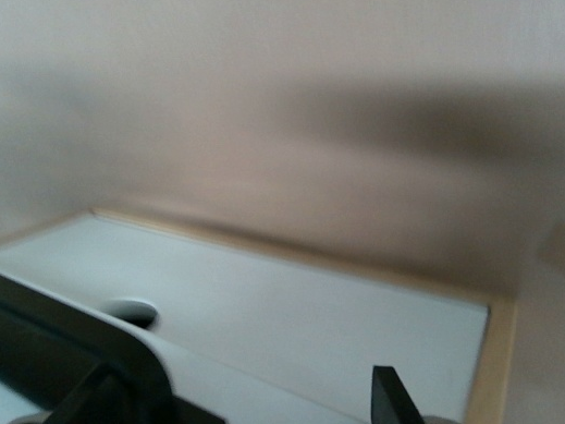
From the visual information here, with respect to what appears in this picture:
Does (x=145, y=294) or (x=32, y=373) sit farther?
(x=145, y=294)

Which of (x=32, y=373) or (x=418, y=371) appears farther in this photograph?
(x=418, y=371)

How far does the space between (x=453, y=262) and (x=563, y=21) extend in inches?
4.68

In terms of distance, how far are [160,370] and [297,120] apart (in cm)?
16.1

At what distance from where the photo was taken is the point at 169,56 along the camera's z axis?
0.281m

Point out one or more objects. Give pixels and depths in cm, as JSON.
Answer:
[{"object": "panel", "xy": [309, 339], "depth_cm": 21.2}]

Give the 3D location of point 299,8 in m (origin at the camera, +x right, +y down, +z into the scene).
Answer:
(0.009, -0.108, 0.226)

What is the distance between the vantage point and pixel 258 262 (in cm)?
27.5

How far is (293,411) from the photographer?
0.493 ft

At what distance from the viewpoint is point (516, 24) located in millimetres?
179

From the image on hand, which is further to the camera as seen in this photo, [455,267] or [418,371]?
[455,267]

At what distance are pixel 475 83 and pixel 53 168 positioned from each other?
362 mm

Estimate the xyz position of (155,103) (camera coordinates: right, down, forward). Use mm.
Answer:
(-91, -78, 301)

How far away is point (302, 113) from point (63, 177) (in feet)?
0.850

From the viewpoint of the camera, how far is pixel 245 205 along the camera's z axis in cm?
28.7

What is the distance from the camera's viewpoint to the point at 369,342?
8.17 inches

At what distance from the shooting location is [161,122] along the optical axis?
30.4cm

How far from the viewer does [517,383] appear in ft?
0.742
